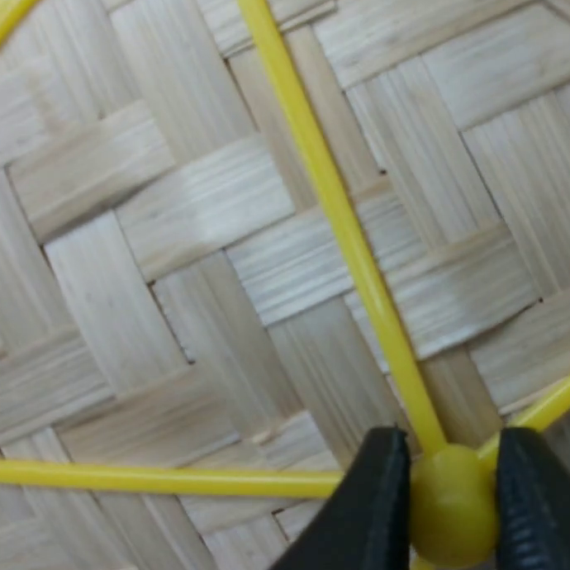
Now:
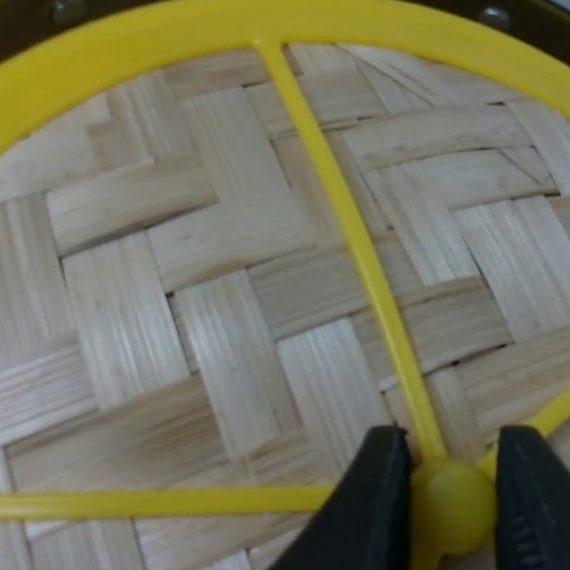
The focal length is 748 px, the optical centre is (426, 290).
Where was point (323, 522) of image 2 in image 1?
on the gripper
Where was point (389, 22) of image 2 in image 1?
out of view
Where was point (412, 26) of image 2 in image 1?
out of view
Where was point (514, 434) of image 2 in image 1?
on the gripper
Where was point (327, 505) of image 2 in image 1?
on the gripper
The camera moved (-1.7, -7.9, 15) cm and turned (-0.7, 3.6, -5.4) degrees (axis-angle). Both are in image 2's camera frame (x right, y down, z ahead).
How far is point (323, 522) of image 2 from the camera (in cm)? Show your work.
Match in image 1: it moves with the camera, so can't triangulate
Estimated depth ≈ 8.7 cm
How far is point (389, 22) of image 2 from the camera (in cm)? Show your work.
Match in image 1: out of view, so can't triangulate
Estimated depth ≈ 16.0 cm
